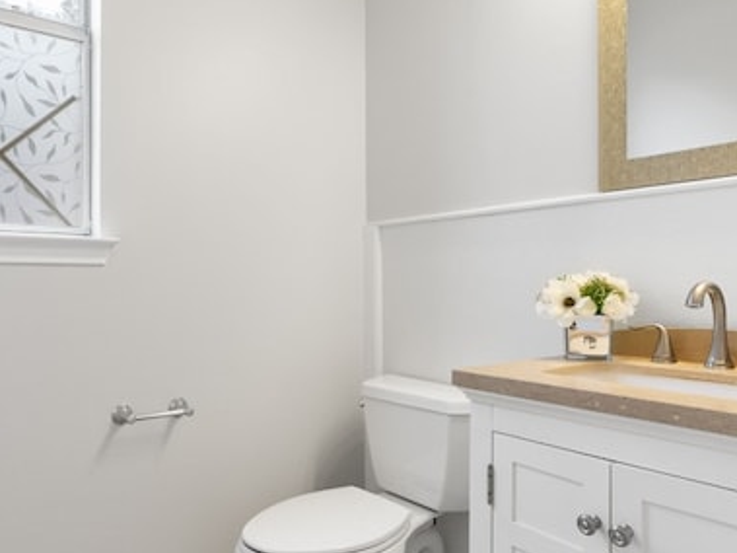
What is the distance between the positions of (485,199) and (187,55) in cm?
97

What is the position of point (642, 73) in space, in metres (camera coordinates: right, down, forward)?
(0.62, -0.47, 1.50)

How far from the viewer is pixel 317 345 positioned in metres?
2.11

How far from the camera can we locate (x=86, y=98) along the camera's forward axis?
1649mm

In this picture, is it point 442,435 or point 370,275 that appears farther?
point 370,275

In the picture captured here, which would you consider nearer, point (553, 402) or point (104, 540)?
point (553, 402)

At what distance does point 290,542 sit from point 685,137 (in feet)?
4.13

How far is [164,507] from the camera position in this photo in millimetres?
1732

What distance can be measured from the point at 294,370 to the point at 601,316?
101 cm

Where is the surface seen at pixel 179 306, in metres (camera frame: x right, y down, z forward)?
(-0.56, 0.09, 1.78)

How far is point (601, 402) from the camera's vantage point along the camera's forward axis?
101 cm

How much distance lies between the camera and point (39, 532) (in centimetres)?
151

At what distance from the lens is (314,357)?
2.10 metres

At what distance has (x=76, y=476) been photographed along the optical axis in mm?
1569

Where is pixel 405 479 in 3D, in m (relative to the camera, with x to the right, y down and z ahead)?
(0.10, 0.58, 1.78)

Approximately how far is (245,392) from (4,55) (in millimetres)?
1161

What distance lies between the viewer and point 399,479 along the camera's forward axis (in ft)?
5.89

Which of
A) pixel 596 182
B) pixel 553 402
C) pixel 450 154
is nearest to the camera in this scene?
pixel 553 402

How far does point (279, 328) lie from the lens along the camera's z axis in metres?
2.01

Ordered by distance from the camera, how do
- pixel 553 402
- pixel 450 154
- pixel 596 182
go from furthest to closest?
pixel 450 154 → pixel 596 182 → pixel 553 402

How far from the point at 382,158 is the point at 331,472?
43.6 inches

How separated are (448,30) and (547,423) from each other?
4.25ft

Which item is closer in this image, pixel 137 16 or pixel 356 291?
pixel 137 16
